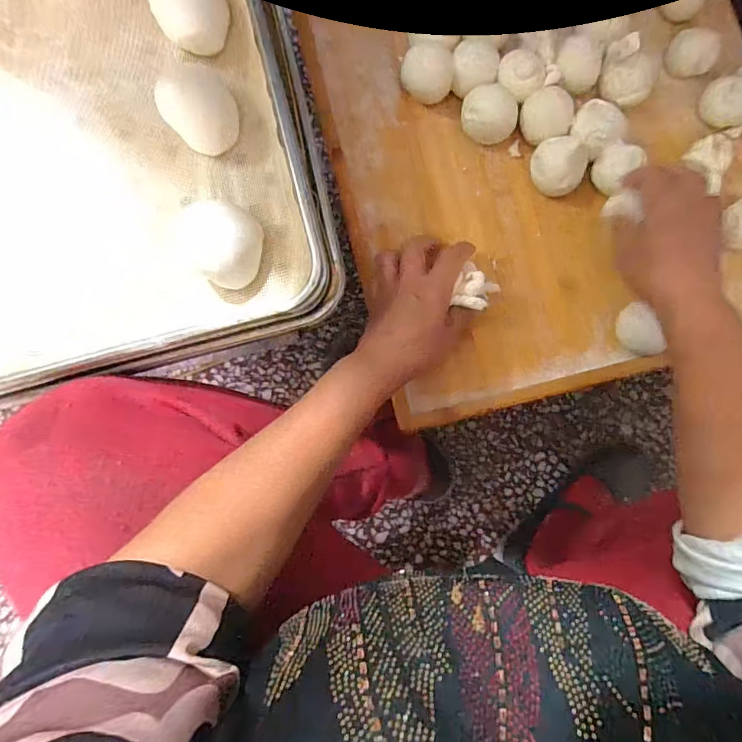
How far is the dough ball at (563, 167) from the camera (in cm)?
43.6
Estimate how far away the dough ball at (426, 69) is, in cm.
44.4
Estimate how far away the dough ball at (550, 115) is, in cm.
43.9
